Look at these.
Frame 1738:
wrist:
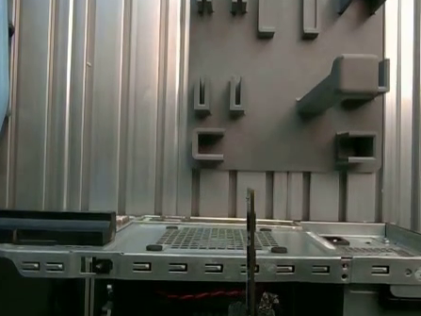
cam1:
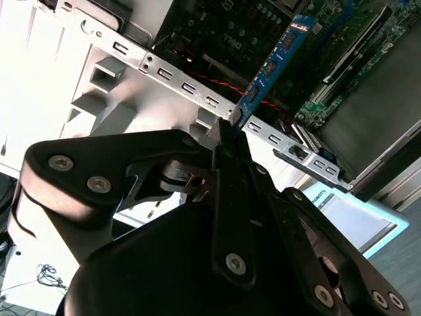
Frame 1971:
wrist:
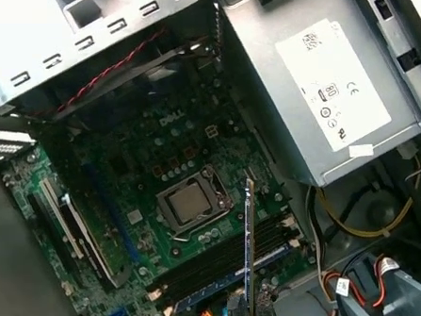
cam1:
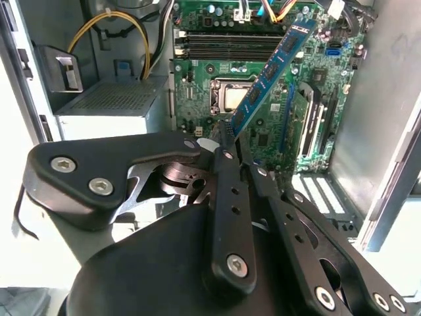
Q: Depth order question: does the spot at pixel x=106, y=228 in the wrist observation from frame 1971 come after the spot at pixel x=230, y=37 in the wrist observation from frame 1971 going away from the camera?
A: Yes.
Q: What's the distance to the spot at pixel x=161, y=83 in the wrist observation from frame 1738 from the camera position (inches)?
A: 15.9 inches.
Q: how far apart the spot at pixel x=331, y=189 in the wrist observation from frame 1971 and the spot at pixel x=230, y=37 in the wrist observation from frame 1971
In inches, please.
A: 8.0 inches.
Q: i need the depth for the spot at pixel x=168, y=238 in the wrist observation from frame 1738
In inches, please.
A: 11.0 inches.
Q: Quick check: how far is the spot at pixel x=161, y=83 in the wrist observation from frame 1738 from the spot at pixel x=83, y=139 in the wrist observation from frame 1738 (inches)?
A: 4.0 inches.
